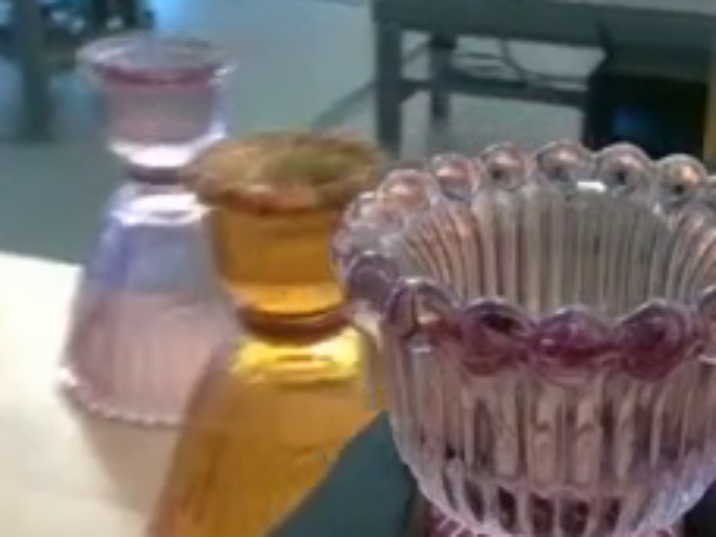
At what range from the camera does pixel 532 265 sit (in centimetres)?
9.7

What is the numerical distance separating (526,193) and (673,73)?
245.2 cm

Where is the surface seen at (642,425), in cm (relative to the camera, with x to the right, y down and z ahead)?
(2.2, 1.2, 7.7)

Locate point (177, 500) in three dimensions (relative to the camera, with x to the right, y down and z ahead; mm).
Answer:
(-37, 49, 220)

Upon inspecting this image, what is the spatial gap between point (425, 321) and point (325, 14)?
4655mm

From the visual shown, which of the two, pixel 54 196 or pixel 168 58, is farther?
pixel 54 196

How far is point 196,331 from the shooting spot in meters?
0.278

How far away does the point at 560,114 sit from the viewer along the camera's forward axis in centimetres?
345.9

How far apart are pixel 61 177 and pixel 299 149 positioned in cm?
303.8

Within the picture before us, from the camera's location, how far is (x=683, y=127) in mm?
2421

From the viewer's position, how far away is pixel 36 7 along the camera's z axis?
338.6cm

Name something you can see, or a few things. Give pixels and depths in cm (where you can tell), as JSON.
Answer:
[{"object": "pink glass holder", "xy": [557, 456]}, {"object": "amber holder", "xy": [274, 347], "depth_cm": 20.6}]

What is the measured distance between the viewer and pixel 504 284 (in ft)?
0.317

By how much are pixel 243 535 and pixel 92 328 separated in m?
0.103

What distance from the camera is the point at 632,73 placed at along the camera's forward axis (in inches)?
94.90

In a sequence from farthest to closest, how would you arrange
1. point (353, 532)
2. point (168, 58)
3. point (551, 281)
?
point (168, 58), point (551, 281), point (353, 532)

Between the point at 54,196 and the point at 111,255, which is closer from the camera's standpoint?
the point at 111,255

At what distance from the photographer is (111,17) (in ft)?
12.182
